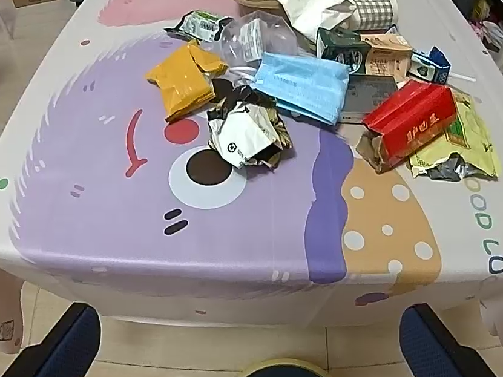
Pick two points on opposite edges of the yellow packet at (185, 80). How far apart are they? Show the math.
Physical size: about 6.9 cm
Opposite edges: (162, 97), (220, 57)
Size in the image = sqrt((220 - 162)^2 + (97 - 57)^2) = 70 px
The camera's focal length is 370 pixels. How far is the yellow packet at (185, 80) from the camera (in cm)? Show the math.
Depth = focal length * physical size / size in the image = 370 * 6.9 / 70 = 36.5 cm
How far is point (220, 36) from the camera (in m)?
0.404
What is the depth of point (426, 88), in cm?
30.7
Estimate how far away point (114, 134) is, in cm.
34.6
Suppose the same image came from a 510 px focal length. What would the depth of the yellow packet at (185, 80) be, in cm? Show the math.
Depth = focal length * physical size / size in the image = 510 * 6.9 / 70 = 50.3 cm
